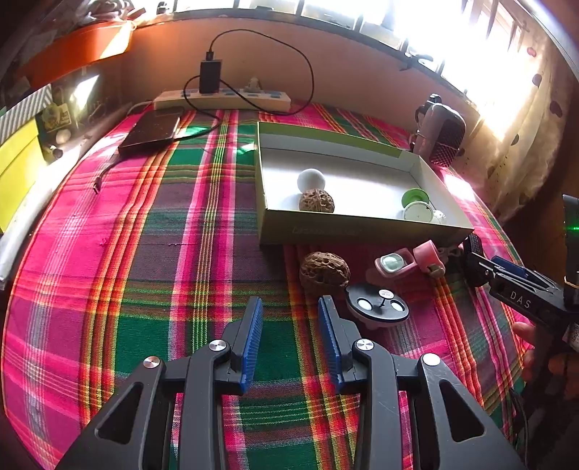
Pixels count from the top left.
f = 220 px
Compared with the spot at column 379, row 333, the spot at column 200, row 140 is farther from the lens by 10.8 cm.
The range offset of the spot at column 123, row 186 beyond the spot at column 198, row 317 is 5.2 cm.
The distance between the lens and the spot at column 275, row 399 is 10.0 cm.
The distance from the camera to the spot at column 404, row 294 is 16.0 cm.
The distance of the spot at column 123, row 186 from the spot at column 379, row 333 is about 26.1 cm.
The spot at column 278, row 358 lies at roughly 11.6 cm from the camera.
